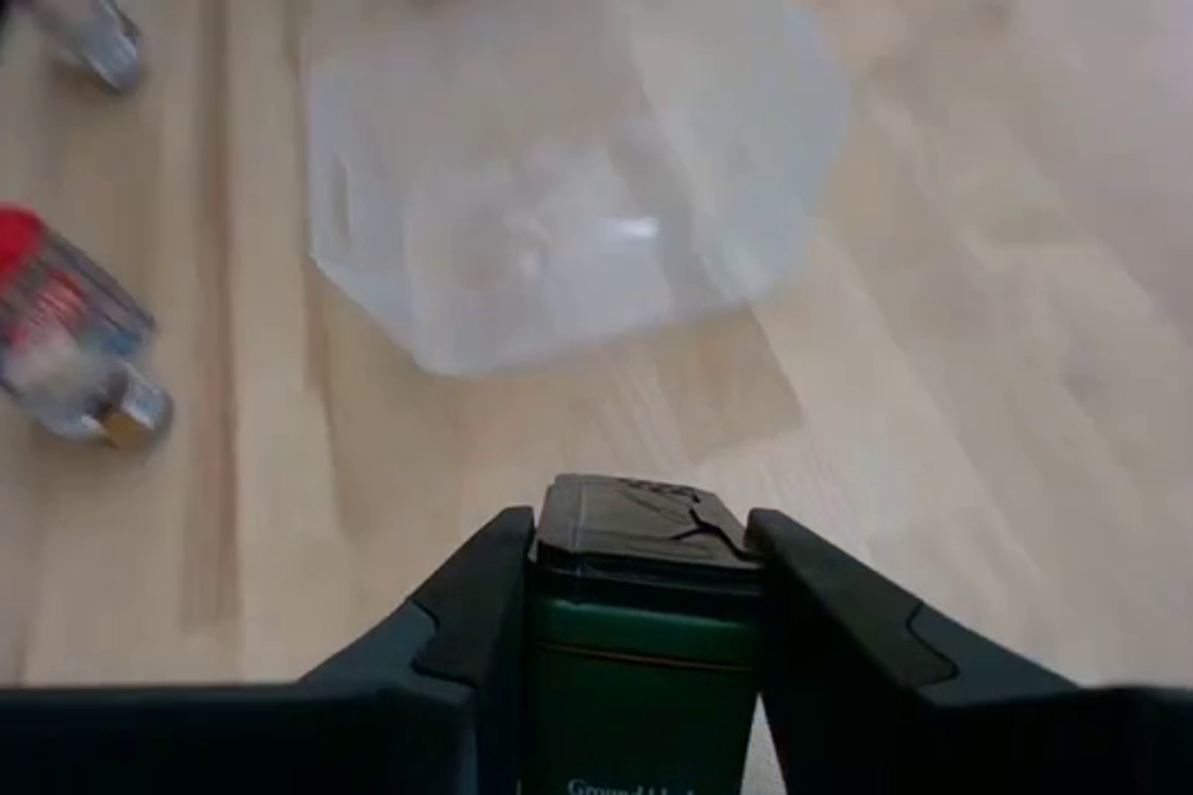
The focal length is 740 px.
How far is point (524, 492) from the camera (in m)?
0.292
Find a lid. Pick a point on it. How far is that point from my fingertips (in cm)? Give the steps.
Where the fingertips would meet: pixel (646, 532), depth ≈ 10.9 cm
Lid: pixel (639, 540), depth ≈ 9.1 cm
Ahead = object depth - fingertip depth = 9.1 - 10.9 = -1.8 cm
Right of the fingertips ≈ -0.3 cm
Down from the fingertips ≈ -0.2 cm
Distance = √(ahead² + right² + down²) = √((-1.8)² + (-0.3)² + (-0.2)²) = 1.8 cm
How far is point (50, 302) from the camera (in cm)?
31.9
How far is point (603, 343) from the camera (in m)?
0.319
